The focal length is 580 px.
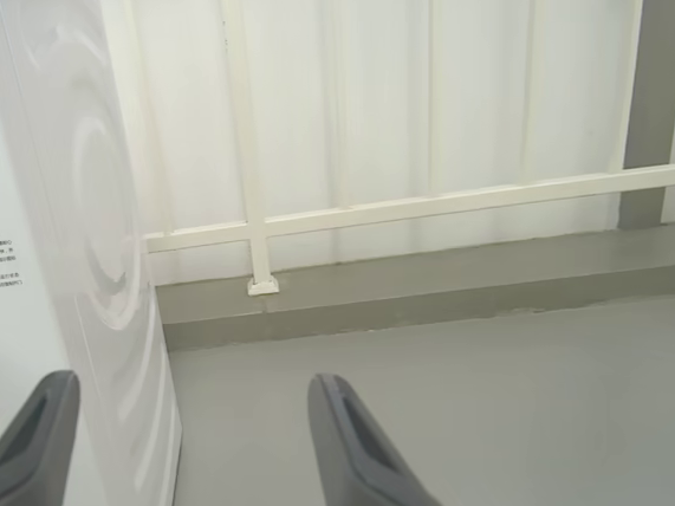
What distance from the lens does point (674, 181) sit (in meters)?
1.54

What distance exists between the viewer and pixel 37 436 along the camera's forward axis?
0.08m

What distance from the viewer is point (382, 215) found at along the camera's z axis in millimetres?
1473

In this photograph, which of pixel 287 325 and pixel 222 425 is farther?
pixel 287 325

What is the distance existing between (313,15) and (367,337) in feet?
2.43

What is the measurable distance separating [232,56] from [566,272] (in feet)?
2.88

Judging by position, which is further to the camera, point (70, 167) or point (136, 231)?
point (136, 231)

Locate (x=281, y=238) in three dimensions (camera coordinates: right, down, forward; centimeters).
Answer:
(-14.8, -4.2, 156.9)

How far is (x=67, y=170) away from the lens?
51.8 centimetres

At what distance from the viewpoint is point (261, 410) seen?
3.496 ft

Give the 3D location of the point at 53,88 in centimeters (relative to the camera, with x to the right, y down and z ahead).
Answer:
(-25.5, -15.5, 50.9)

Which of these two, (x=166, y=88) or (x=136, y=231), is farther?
(x=166, y=88)

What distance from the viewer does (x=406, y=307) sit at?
138.0cm

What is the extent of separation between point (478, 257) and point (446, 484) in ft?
2.60

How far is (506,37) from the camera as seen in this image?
148.0 centimetres

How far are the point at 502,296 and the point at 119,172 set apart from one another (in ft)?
3.06

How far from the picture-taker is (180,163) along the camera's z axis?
1464 mm

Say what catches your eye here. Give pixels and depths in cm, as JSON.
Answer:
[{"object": "machine", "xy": [12, 167], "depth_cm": 39.0}]
